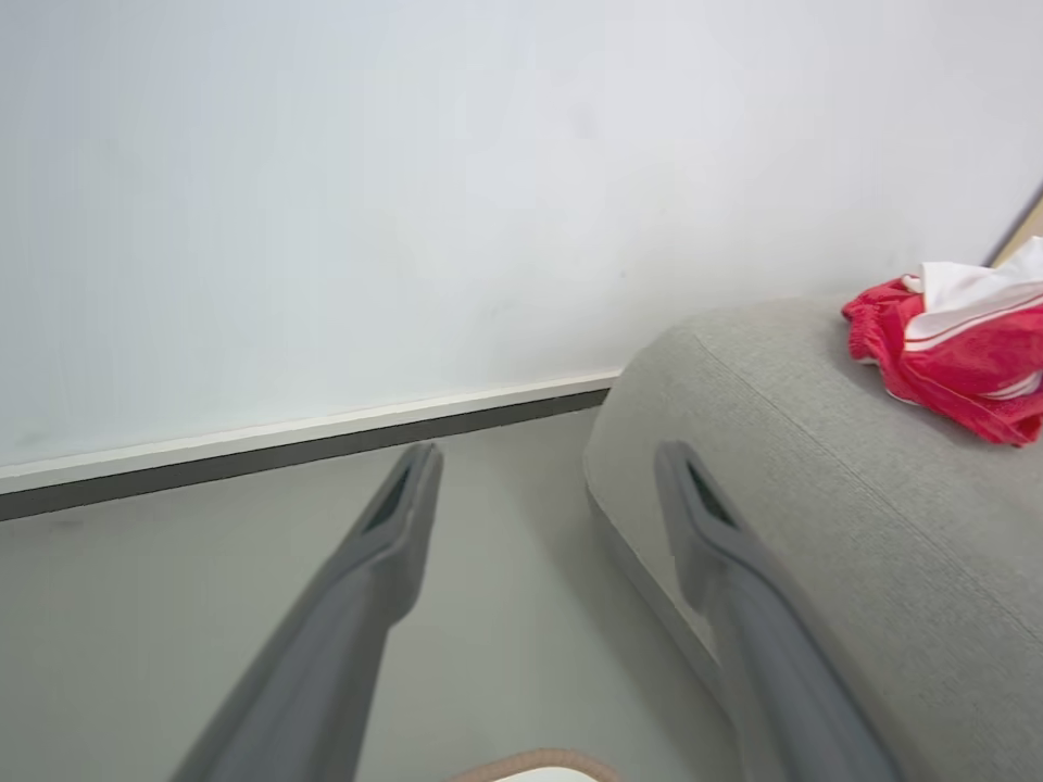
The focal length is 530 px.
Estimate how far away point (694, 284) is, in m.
0.843
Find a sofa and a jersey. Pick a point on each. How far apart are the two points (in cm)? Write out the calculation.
Sofa: pixel (927, 565), depth ≈ 35.0 cm
Jersey: pixel (991, 348), depth ≈ 38.5 cm
Offset in the image plane ≈ 17.0 cm
Depth offset = 38.5 − 35.0 = 3.5 cm
Distance = √(offset in the image plane² + depth offset²) = √(17.0² + 3.5²) = 17.4 cm
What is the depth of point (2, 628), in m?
0.451
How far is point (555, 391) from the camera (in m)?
0.835
